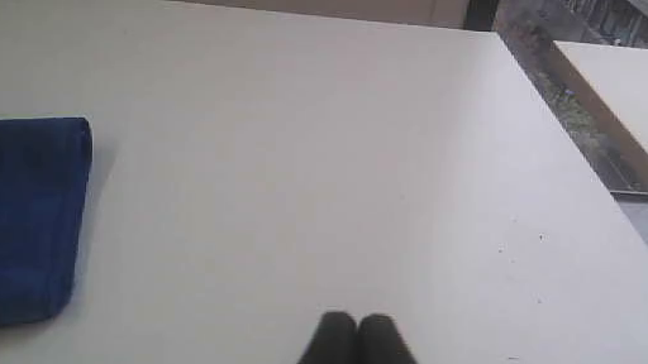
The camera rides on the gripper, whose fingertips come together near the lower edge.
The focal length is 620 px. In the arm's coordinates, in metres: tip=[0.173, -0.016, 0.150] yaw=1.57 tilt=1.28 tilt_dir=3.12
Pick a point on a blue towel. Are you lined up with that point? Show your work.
Blue towel: pixel (9, 224)
Spot straight below the gripper: below the image
Error right in the image ≈ -0.170 m
Error up in the image ≈ 0.186 m
Image right, in the arm's axes = (cos(yaw), sin(yaw)) = (cos(1.57), sin(1.57)) = (0.001, 1.000)
Image up, in the arm's axes = (-sin(yaw), cos(yaw)) = (-1.000, 0.001)
Move = error right × image right + error up × image up = -0.170 × (0.001, 1.000) + 0.186 × (-1.000, 0.001) = (-0.186, -0.170) m
New position = tip + move = (0.173, -0.016) + (-0.186, -0.170) = (-0.013, -0.186) m
Length of the move = √((-0.186)² + (-0.170)²) = 0.252 m
Lined up (within 0.02 m)? 0.252 ≥ 0.02, so no
